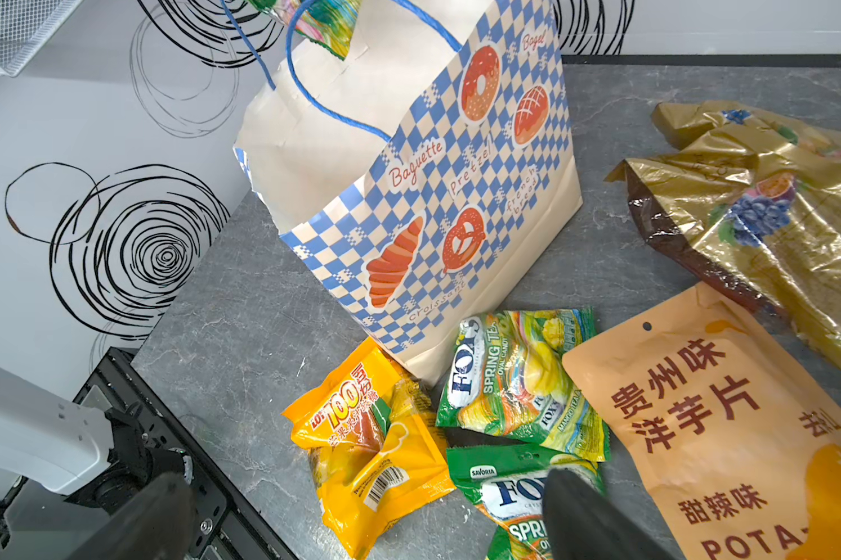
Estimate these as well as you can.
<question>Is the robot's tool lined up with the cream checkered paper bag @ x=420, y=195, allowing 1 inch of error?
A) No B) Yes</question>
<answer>A</answer>
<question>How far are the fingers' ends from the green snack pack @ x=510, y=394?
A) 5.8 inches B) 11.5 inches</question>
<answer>B</answer>
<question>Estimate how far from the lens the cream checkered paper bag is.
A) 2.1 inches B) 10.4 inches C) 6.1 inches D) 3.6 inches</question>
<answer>B</answer>
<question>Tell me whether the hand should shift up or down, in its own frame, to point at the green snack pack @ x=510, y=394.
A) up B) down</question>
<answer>B</answer>
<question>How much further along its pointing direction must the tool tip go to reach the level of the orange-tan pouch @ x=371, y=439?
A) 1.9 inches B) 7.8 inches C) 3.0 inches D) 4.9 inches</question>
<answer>B</answer>
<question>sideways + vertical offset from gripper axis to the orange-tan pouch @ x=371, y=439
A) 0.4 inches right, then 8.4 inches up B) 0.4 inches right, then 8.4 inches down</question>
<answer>B</answer>
